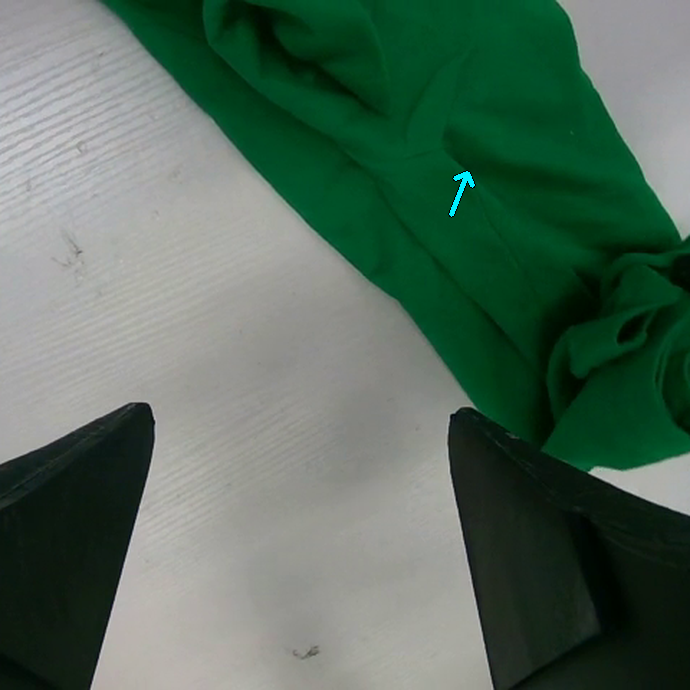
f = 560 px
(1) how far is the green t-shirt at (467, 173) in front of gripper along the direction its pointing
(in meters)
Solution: 0.167m
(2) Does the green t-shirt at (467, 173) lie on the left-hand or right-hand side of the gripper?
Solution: right
